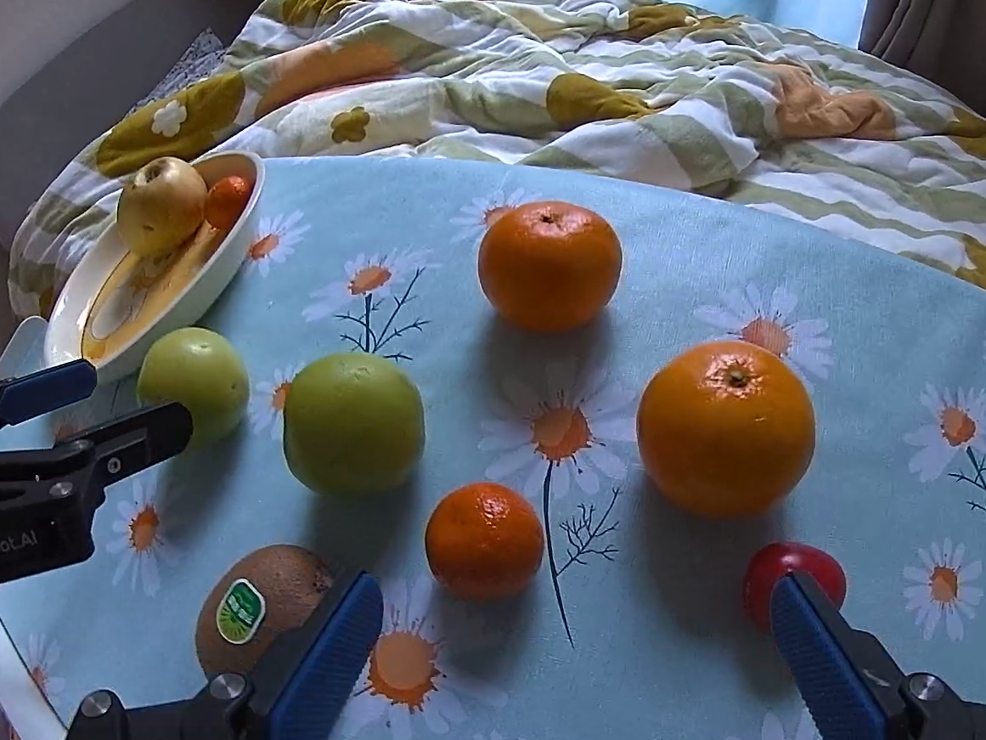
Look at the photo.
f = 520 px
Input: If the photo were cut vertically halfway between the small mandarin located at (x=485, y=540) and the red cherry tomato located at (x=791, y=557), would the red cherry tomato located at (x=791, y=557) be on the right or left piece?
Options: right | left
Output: right
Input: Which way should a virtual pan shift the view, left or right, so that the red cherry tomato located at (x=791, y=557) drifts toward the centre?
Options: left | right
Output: right
